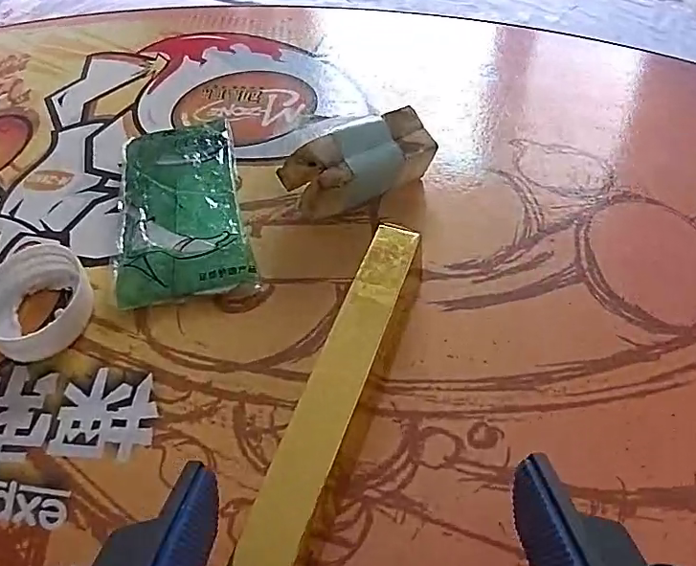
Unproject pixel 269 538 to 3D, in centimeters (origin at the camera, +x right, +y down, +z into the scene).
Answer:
(-1.7, 5.4, 11.5)

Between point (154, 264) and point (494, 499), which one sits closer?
point (494, 499)

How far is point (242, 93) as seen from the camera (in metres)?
0.255

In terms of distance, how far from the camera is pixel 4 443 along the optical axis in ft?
0.479

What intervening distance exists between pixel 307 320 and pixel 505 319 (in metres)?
0.059

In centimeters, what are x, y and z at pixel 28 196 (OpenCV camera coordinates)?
(-13.1, -3.7, 21.5)

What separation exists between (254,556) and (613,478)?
0.307 feet

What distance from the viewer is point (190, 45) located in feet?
0.953

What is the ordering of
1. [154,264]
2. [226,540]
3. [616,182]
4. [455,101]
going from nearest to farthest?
[226,540] → [154,264] → [616,182] → [455,101]

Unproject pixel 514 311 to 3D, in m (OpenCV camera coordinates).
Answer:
(0.050, 0.008, 0.173)

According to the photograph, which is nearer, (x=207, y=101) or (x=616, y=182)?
(x=616, y=182)

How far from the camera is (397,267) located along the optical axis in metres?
0.162

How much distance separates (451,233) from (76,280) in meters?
0.125

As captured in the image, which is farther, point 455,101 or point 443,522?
point 455,101

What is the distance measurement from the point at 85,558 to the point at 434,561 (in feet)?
0.286

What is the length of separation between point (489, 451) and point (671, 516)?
0.177 feet

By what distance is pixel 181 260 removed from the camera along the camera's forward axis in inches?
7.02

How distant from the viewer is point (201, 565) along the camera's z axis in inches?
3.94

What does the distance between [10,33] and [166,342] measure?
0.310 m

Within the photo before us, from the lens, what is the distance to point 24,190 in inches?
8.56

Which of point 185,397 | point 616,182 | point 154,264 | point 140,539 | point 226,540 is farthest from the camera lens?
point 616,182

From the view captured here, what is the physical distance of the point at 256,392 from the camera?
15.7 cm

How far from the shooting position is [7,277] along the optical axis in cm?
17.5
